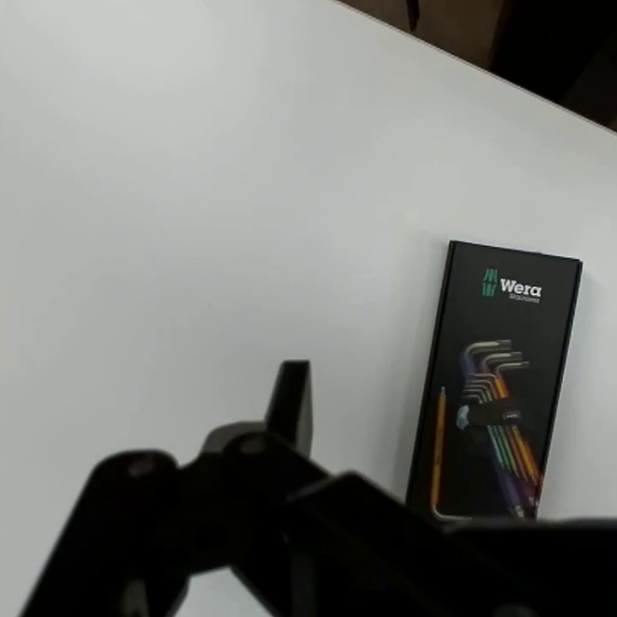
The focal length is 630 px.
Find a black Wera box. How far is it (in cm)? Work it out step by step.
Location: (509, 288)
Edge pixels: (428, 376), (558, 398)
Size in pixels = √((558 − 428)² + (398 − 376)²) = 132 px
Real size ≈ 9.6 cm
Depth = focal length × real size / size in pixels = 630 × 9.6 / 132 = 45.8 cm
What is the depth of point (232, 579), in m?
0.526
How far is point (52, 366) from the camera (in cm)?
53.1
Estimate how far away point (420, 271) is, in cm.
49.7
